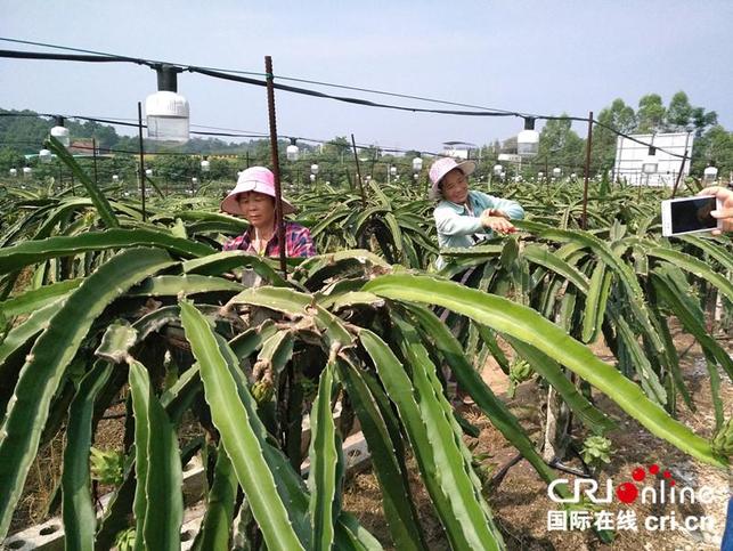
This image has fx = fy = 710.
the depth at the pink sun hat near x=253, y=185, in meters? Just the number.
3.698
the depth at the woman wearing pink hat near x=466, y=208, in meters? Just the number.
4.517
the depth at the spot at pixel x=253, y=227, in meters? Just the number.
3.846
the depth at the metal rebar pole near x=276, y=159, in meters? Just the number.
2.508
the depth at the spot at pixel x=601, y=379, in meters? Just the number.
2.049
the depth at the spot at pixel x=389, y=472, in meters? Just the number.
2.139
